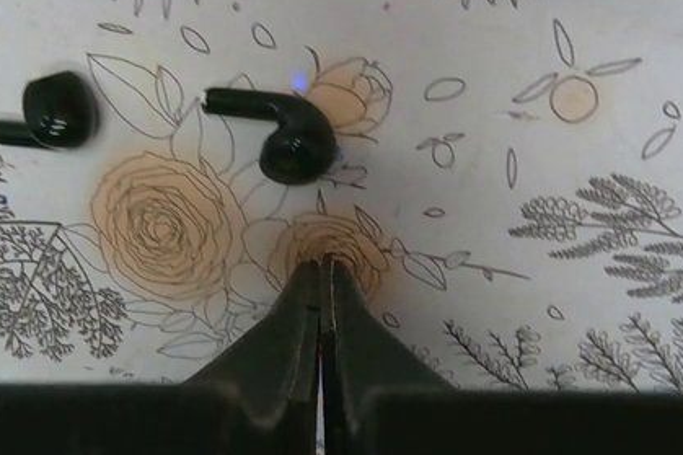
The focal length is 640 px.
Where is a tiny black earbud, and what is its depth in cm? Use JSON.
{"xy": [61, 118], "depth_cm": 14.1}
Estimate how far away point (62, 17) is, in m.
0.14
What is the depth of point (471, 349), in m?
0.15
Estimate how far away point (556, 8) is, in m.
0.12
